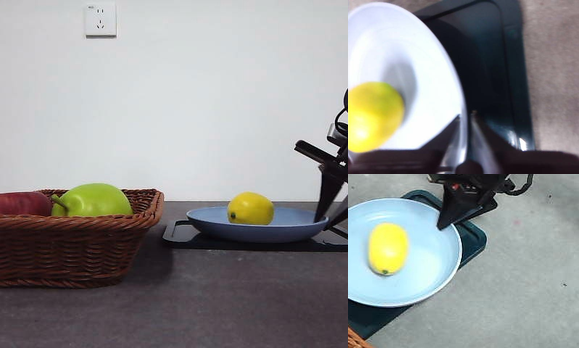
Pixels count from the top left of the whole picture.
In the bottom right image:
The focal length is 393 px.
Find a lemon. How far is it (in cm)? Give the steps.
Location: (386, 247)
Opposite edges: (388, 223), (388, 274)
Apparent size = 274 - 223 = 51 px
True size ≈ 7.2 cm
Distance from the camera = focal length · true size / apparent size = 393 · 7.2 / 51 = 55.5 cm
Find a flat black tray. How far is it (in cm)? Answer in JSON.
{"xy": [351, 311], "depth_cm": 51.6}
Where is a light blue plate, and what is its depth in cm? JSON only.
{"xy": [420, 271], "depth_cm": 55.7}
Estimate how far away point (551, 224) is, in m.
0.634
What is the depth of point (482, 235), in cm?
60.1
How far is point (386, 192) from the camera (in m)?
0.664
